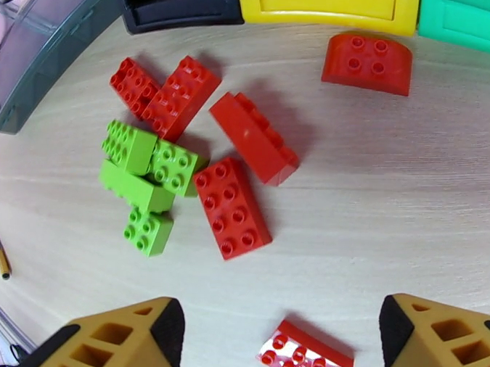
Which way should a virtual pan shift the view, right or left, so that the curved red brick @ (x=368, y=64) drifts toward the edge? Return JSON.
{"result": "left"}
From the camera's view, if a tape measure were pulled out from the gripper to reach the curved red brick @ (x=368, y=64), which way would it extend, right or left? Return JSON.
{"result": "right"}
